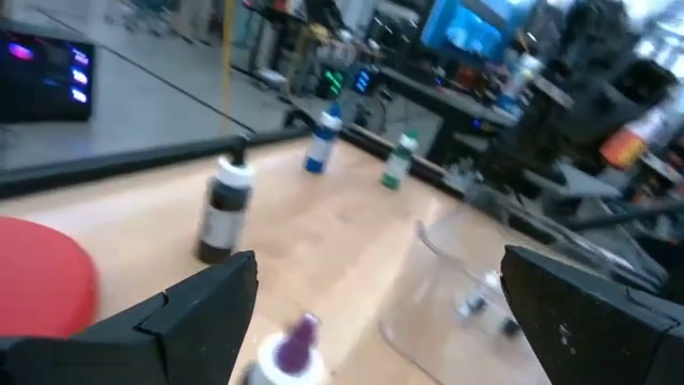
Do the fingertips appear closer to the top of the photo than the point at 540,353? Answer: yes
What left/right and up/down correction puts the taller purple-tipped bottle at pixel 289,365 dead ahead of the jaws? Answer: 3.4cm left; 6.4cm down
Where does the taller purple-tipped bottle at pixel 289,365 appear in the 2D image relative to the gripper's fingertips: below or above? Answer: below
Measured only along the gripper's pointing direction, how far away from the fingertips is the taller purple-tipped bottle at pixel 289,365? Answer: 1.8cm
